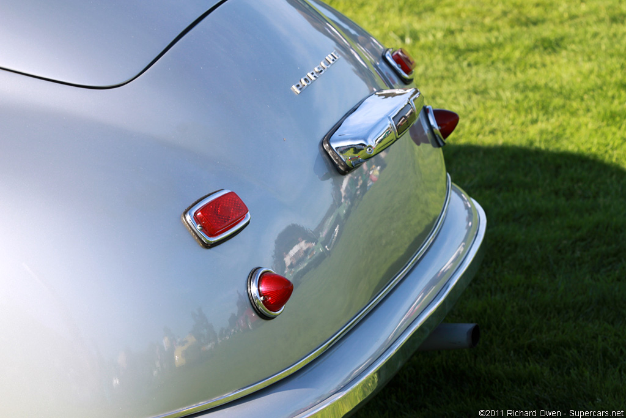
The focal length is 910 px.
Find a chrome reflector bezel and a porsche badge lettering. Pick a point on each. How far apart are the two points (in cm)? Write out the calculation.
Chrome reflector bezel: pixel (198, 228), depth ≈ 122.4 cm
Porsche badge lettering: pixel (315, 73), depth ≈ 142.9 cm
Difference in the image plane ≈ 28.8 cm
Depth difference = 142.9 - 122.4 = 20.5 cm
Total distance = √(difference in the image plane² + depth difference²) = √(28.8² + 20.5²) = 35.4 cm
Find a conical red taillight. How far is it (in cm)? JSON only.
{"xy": [268, 292], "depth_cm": 124.3}
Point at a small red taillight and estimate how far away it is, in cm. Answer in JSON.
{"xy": [216, 217], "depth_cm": 123.2}
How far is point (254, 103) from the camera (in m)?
1.339
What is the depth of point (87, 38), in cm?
128.6
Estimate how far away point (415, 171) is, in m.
1.538
